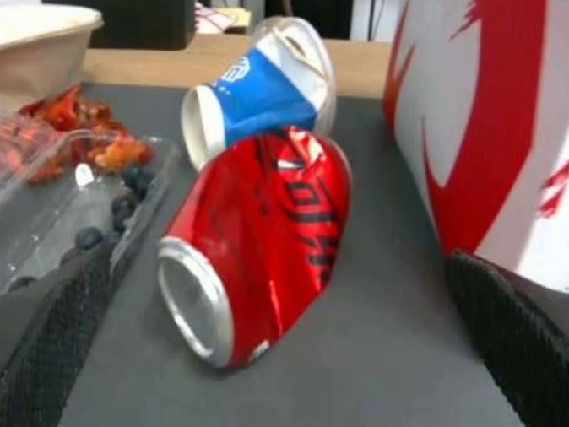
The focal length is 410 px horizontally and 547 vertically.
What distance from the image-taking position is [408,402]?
0.670ft

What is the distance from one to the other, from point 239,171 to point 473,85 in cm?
13.8

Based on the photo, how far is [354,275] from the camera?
0.272 meters

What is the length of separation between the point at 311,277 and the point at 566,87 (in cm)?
14.0

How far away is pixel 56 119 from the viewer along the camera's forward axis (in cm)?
37.8

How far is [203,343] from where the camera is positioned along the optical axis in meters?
0.205

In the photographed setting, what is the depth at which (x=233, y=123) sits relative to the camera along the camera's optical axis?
327mm

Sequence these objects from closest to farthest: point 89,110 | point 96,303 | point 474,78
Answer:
point 96,303 → point 474,78 → point 89,110

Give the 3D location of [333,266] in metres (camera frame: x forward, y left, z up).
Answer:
(0.277, -0.031, -0.027)

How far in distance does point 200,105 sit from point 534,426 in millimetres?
282

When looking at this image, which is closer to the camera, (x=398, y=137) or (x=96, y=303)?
(x=96, y=303)

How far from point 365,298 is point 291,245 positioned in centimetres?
5.4

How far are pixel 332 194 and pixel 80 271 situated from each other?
7.46 inches

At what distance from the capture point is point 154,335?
220 millimetres

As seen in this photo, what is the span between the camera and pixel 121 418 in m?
0.182

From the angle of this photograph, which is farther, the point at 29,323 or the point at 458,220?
the point at 458,220

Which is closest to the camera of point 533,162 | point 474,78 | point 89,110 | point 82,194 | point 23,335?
point 23,335

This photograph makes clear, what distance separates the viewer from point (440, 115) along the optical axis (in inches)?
11.19

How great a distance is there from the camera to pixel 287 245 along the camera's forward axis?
238 mm

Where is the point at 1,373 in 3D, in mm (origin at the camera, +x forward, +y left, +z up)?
(65, 49, -21)

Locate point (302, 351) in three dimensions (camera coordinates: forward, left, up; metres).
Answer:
(0.222, -0.009, -0.056)

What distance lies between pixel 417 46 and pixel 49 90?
1.244 ft

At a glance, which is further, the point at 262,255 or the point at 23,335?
the point at 262,255
